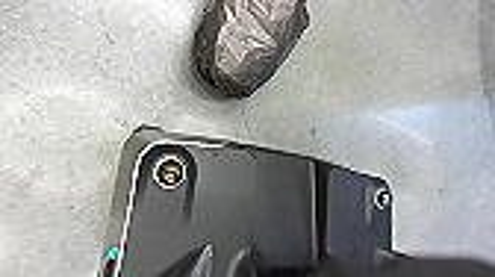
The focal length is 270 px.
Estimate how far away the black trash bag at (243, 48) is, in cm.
65.4
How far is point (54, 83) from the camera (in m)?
0.64
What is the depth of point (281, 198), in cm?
60.6
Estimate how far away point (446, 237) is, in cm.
139.6
